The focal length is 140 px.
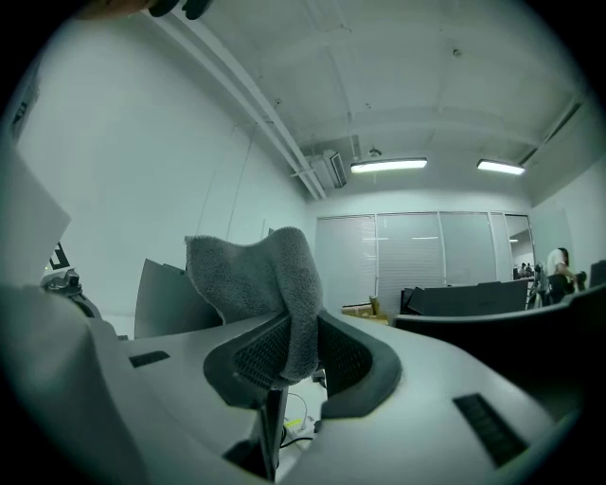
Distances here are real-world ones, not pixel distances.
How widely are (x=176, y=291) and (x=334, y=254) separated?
2656mm

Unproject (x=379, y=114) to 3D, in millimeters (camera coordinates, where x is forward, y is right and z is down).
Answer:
(1685, 1186, -1979)

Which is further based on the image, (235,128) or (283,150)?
(283,150)

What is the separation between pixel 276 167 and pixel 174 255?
6.348ft

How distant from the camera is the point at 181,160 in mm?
903

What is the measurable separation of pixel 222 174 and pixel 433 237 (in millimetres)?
3272

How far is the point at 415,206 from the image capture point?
89.12 inches

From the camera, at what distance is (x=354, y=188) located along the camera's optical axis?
112.06 inches

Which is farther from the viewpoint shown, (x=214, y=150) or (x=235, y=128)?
(x=235, y=128)

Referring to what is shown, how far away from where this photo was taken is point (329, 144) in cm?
246.6

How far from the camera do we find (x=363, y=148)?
249.1 centimetres

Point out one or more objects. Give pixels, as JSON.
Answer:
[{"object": "cloth", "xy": [254, 279]}]

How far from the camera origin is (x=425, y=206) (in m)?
2.177

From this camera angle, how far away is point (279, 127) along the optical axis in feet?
4.763

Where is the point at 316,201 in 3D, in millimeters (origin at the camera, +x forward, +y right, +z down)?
(3144, 280, -849)

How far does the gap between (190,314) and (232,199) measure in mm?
1516

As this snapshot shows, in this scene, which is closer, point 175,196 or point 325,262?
point 175,196

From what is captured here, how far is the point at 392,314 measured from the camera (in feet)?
6.656
